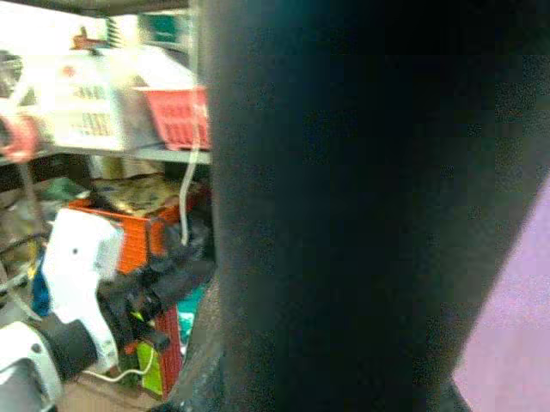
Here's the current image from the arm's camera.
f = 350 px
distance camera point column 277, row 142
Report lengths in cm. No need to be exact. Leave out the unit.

4

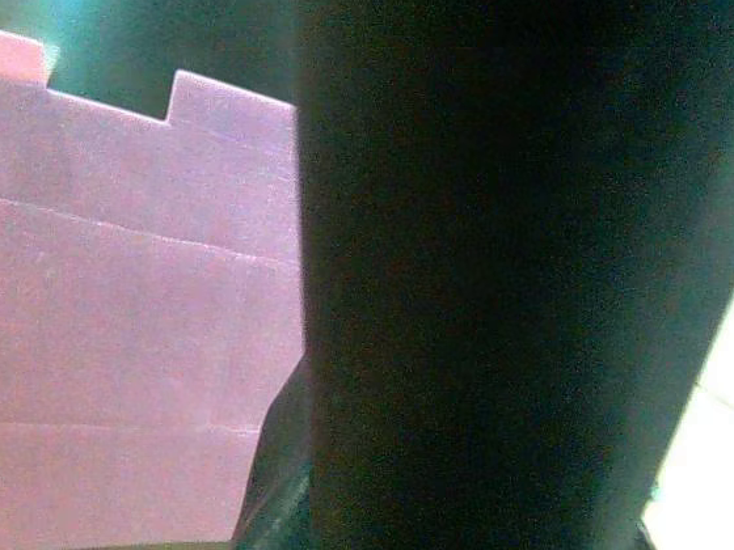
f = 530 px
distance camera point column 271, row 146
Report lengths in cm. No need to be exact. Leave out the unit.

38

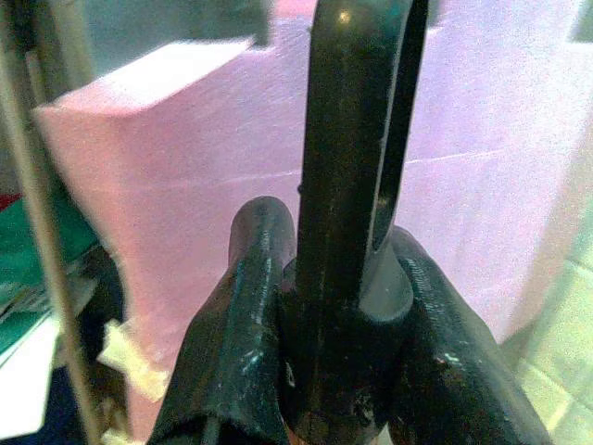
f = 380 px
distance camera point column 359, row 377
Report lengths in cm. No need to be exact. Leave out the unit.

6

